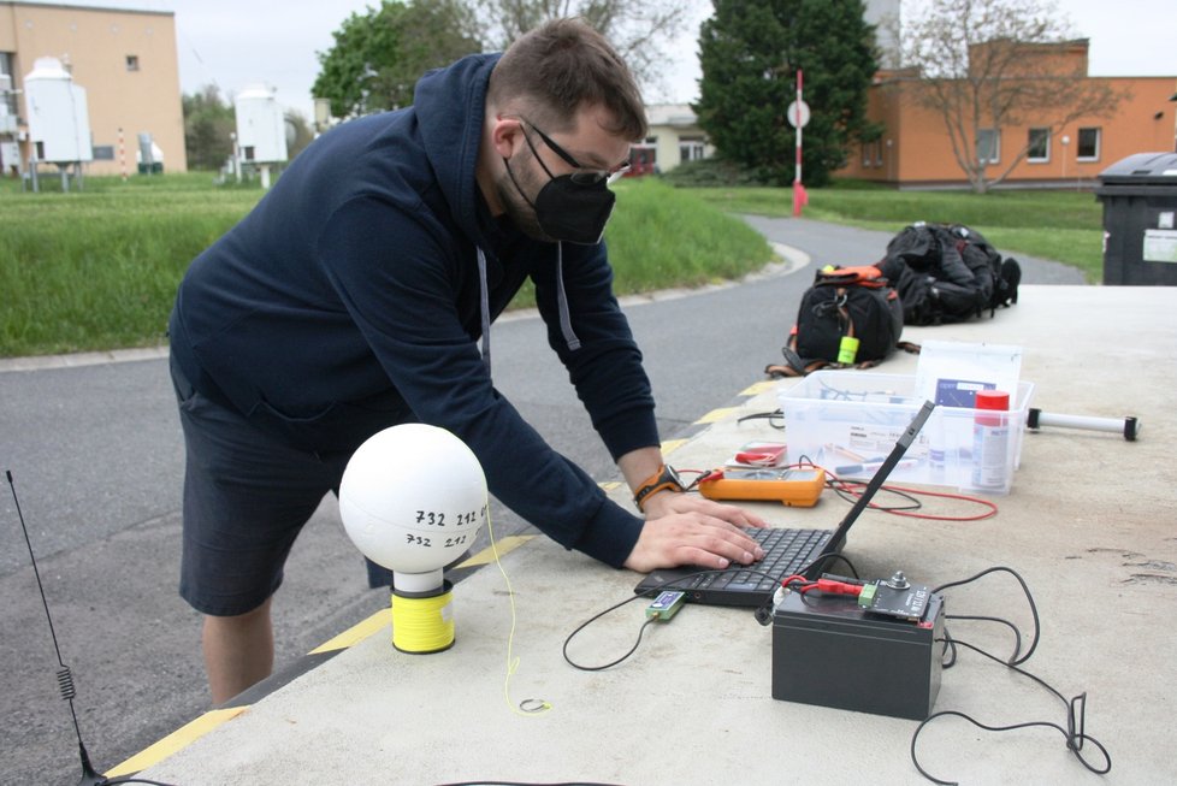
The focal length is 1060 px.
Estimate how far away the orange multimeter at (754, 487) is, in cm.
293.0
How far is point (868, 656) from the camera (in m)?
1.713
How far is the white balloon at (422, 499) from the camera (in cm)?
181.0
